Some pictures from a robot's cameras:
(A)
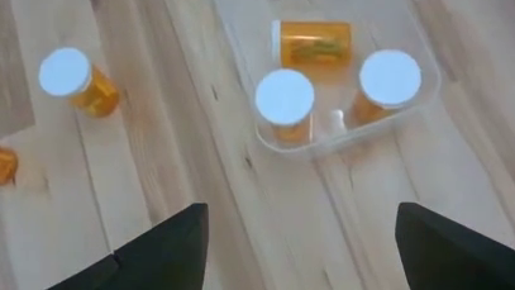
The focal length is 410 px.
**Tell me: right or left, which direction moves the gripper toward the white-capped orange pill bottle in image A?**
right

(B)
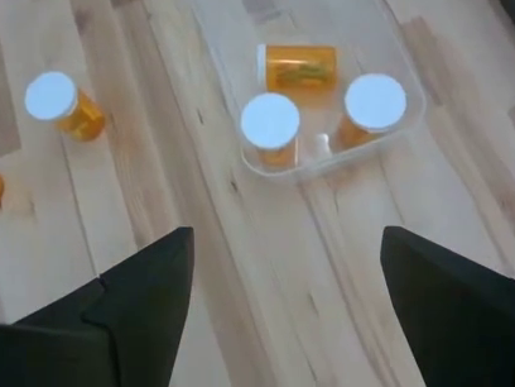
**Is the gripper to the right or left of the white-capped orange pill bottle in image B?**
left

